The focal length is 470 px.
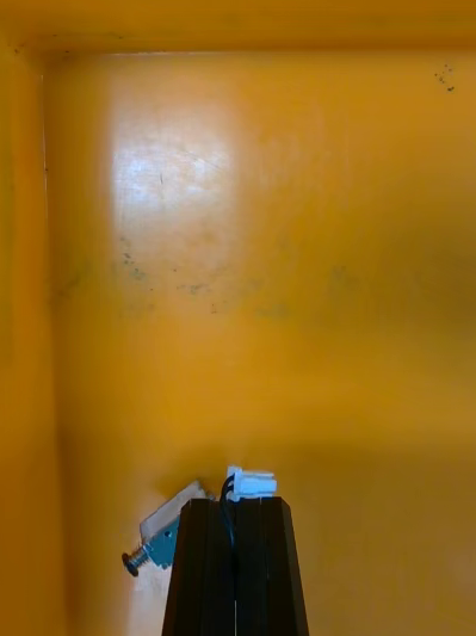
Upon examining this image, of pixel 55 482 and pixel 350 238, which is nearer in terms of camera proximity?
pixel 350 238

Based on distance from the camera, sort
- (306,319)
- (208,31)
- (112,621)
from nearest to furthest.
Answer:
(208,31)
(306,319)
(112,621)

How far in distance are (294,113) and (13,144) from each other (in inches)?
2.86

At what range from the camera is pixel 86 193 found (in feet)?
0.424

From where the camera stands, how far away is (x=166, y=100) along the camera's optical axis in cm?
12.3

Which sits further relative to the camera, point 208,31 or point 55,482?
point 55,482

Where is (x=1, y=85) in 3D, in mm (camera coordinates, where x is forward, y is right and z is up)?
(111, -58, 57)

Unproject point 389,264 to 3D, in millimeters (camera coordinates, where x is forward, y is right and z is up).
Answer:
(125, 41, 14)

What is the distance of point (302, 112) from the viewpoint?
4.72 inches

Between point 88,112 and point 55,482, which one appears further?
point 55,482

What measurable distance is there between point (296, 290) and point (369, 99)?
0.175ft

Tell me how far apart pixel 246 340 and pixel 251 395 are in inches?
0.64

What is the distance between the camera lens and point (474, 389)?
5.09 inches

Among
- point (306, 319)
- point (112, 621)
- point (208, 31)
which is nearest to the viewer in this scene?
point (208, 31)

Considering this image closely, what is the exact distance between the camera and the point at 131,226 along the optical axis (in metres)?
0.130

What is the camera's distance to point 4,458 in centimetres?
12.3

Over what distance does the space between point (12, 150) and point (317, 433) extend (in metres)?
0.112

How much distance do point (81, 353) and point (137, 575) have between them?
0.073 m

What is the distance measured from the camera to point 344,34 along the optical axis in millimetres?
111

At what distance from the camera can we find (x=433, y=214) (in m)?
0.121

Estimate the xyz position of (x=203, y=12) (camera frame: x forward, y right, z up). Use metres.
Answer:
(0.102, -0.008, 0.069)

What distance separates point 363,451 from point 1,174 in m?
0.122

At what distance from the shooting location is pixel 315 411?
5.31 inches
